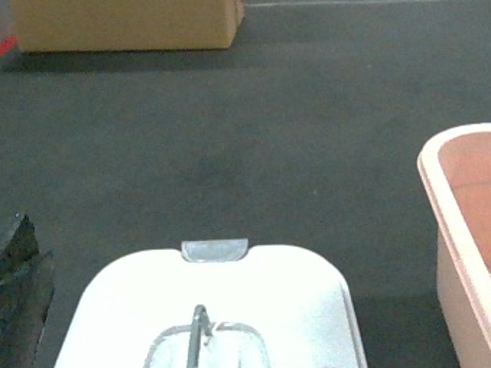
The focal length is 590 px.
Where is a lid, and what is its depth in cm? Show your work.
Pixel: (253, 325)
Edge pixels: (65, 339), (361, 339)
Size in pixels = 361 - 65 = 296 px
Physical size ≈ 23.9 cm
Distance from the camera = focal length × physical size / size in pixels = 590 × 23.9 / 296 = 47.6 cm
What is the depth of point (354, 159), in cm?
74.0
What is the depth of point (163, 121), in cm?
88.4
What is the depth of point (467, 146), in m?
0.463
